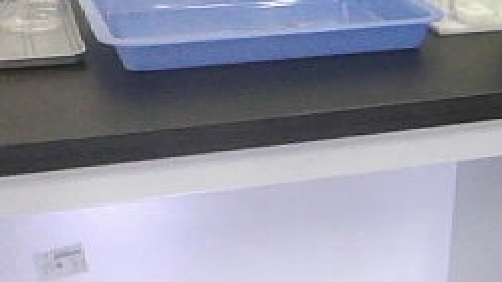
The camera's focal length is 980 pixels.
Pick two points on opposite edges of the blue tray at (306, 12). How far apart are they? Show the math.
Physical size ≈ 32.5 cm
Endpoints: (92, 29), (425, 3)
Size in the image = √((425 - 92)² + (29 - 3)²) = 334 px
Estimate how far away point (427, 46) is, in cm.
94.6
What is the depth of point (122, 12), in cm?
105.6
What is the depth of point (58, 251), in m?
1.16
